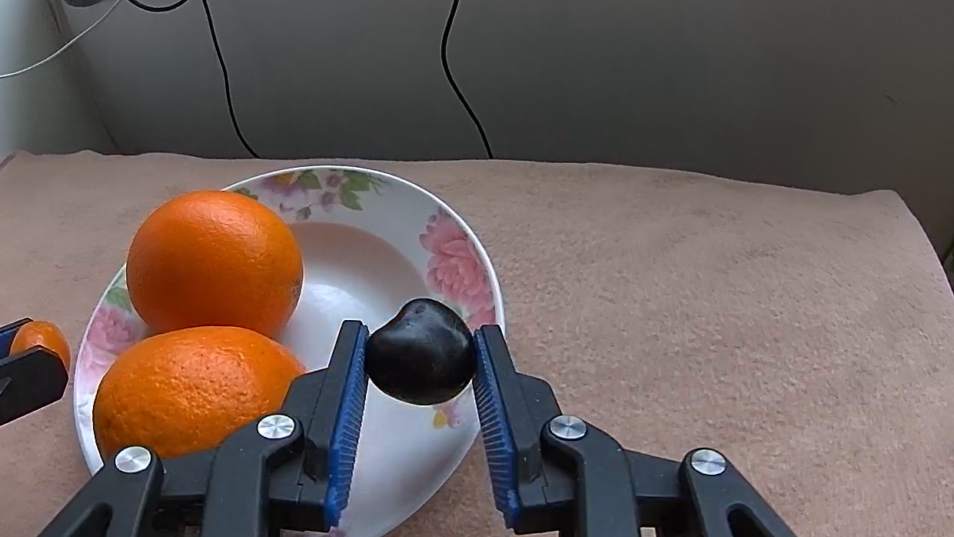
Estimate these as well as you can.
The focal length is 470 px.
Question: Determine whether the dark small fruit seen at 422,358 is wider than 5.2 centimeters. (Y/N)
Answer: N

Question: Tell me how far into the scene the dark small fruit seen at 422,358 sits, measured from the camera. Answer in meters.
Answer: 0.109

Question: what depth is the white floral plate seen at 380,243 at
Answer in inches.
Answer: 8.1

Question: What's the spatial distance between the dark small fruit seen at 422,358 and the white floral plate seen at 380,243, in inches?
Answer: 4.0

